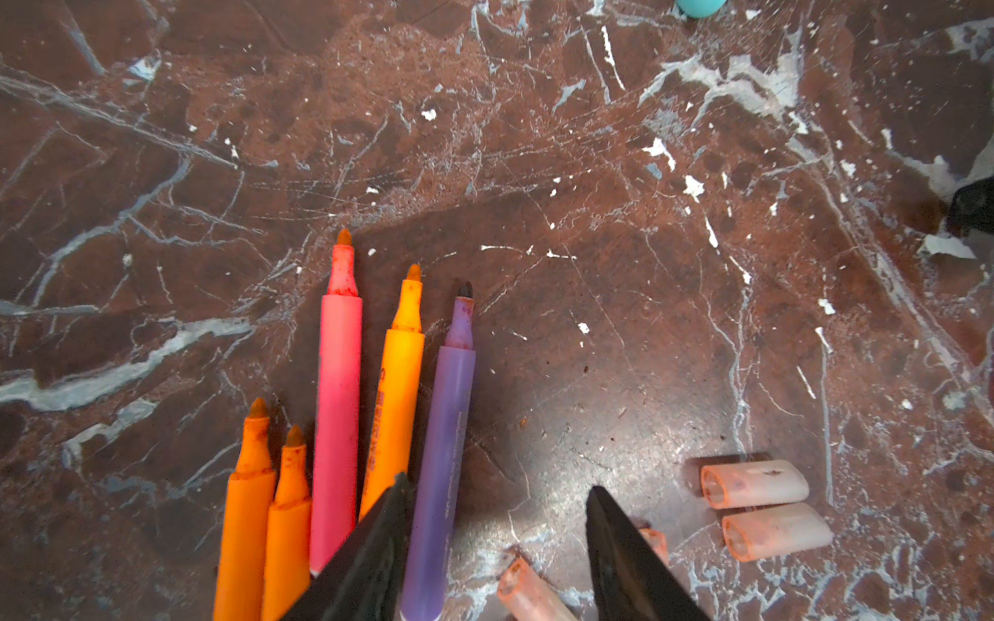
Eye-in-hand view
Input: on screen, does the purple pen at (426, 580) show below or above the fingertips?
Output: Below
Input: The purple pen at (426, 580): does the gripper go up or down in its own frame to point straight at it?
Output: Down
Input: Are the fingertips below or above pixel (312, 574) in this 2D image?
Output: Above
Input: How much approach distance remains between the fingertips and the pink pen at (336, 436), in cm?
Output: 4 cm
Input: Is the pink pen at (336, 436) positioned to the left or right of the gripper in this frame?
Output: Left
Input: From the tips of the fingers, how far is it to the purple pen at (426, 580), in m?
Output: 0.06 m
